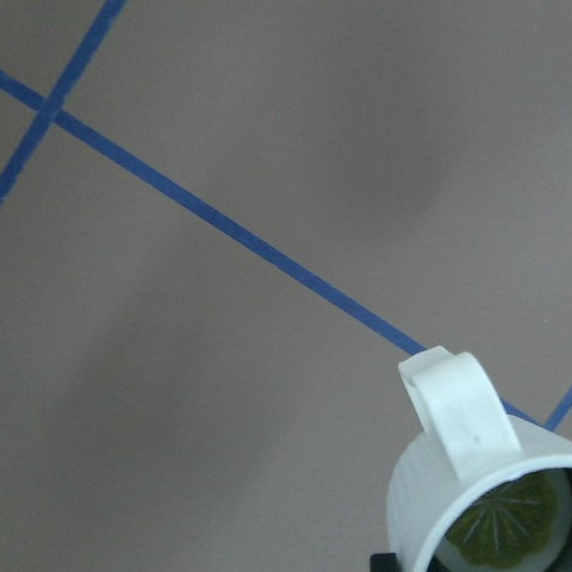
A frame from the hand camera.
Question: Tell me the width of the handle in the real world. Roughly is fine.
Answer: 2 cm

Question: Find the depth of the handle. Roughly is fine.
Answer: 16 cm

